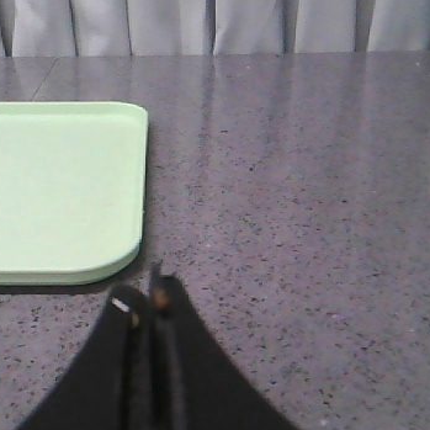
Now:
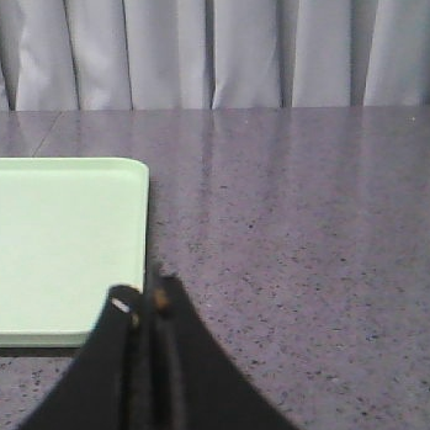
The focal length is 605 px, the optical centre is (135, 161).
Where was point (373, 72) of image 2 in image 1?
[378, 16]
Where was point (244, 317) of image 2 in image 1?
[244, 256]
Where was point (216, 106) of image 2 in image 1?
[217, 52]
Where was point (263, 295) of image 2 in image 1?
[262, 235]
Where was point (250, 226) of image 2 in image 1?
[251, 168]
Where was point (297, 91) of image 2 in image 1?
[300, 37]
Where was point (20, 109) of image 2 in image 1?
[16, 54]
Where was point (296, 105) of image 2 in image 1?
[298, 50]
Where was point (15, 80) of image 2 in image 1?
[11, 24]
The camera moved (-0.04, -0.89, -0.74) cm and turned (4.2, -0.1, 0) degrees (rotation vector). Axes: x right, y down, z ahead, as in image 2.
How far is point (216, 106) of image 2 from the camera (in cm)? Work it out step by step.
Match in image 1: (217, 52)
Lens distortion: small
With the camera's turn undone = (217, 52) rotated by (-4.2, 0.1, 0) degrees = (217, 97)
Shift in y = 97 - 106 = -9 px, too small to triangulate
Depth by eye ≈ 75.5 cm
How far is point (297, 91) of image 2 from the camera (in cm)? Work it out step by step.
Match in image 1: (300, 37)
Lens distortion: small
With the camera's turn undone = (300, 37) rotated by (-4.2, 0.1, 0) degrees = (299, 83)
Shift in y = 83 - 91 = -8 px, too small to triangulate
Depth by eye ≈ 74.2 cm
